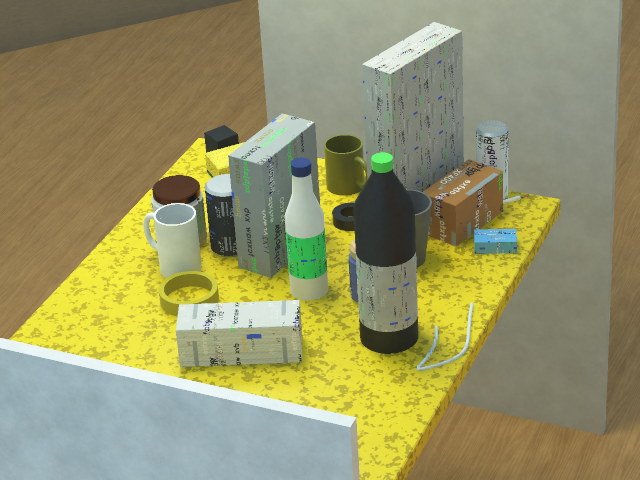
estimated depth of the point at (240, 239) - 2.88 m
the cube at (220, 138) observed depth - 3.19 m
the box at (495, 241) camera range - 2.90 m
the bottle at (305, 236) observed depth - 2.77 m
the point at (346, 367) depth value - 2.68 m
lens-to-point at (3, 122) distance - 4.91 m
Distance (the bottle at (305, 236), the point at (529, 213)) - 0.44 m
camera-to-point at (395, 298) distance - 2.65 m
